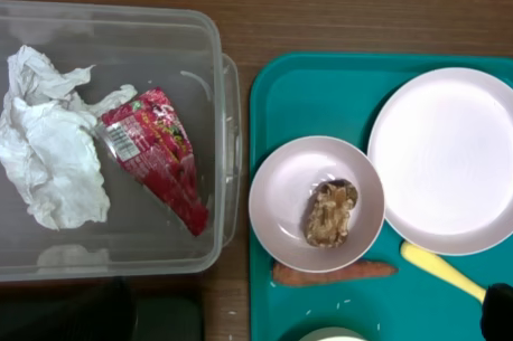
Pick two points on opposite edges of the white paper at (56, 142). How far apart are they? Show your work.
True size ~ 13.3 cm
Edge pixels: (38, 221), (73, 70)
Apparent size = sqrt((73 - 38)**2 + (221 - 70)**2) = 155 px
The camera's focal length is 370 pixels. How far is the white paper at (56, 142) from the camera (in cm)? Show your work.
Depth = focal length * true size / apparent size = 370 * 13.3 / 155 = 31.7 cm
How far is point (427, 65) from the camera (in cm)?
37.1
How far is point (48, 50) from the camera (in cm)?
31.9
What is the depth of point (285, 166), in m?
0.338
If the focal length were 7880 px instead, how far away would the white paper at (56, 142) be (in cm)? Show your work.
Depth = focal length * true size / apparent size = 7880 * 13.3 / 155 = 676.2 cm
